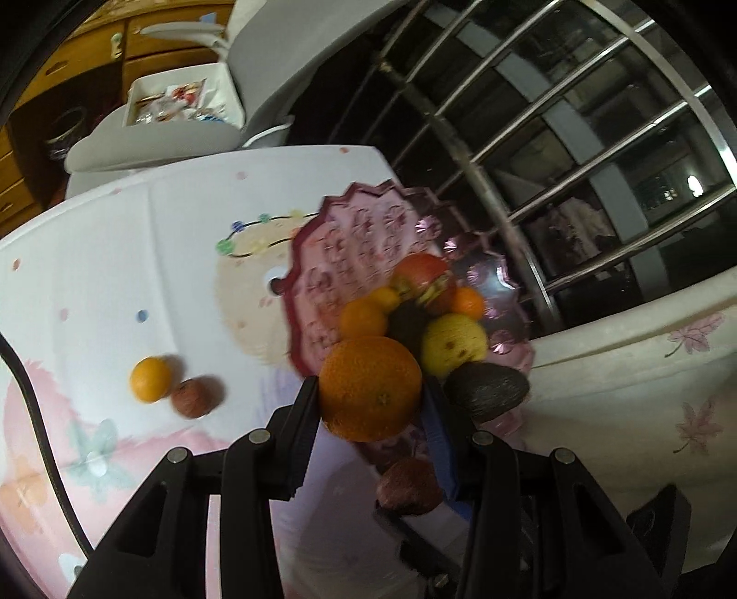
Query: Depth to pixel (577,433), please. Measure in inches. Format: JSON
Result: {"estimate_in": 10.2}
Query: How far does the camera sit from pixel (345,111), in inches? Format: JSON
Result: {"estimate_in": 23.0}
Query: Which of pixel (536,280) and pixel (325,551) is the camera farther from? Format: JSON
Result: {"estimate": "pixel (536,280)"}
